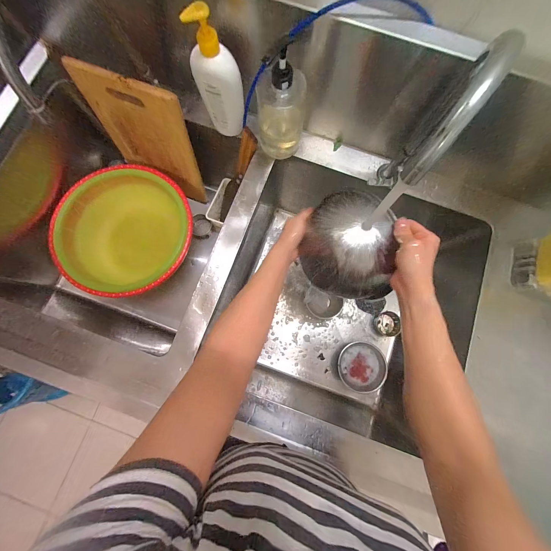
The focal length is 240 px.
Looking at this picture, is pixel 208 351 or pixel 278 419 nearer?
pixel 208 351

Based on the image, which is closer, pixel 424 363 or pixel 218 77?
pixel 424 363

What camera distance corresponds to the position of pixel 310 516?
0.195 meters

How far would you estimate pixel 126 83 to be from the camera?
1.563 ft

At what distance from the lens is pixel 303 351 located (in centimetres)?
71.7

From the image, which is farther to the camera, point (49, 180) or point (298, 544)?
point (49, 180)

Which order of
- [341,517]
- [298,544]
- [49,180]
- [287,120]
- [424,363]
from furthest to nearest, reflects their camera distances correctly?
1. [49,180]
2. [287,120]
3. [424,363]
4. [341,517]
5. [298,544]

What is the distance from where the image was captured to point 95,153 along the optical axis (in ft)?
2.482

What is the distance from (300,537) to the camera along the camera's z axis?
17.7 centimetres

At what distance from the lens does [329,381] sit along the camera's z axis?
70.2cm

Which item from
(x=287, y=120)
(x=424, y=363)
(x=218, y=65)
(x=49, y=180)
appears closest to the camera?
(x=424, y=363)

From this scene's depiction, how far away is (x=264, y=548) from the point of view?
15.8 cm

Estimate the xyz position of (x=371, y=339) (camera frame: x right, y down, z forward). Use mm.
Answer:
(292, 194, 726)

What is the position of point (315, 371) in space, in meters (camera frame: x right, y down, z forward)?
(0.120, 0.286, 0.707)

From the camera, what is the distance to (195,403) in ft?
0.809

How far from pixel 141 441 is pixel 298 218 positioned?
0.369 m

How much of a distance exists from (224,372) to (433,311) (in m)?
0.276

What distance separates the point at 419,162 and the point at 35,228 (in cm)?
89.8

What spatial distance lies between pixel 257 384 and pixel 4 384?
0.742 m

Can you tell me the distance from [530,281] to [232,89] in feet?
2.192

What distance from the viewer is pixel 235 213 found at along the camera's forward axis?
508mm

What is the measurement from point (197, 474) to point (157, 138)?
69.1 centimetres

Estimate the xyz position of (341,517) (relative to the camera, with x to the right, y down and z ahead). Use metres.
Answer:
(0.056, 0.205, 0.201)
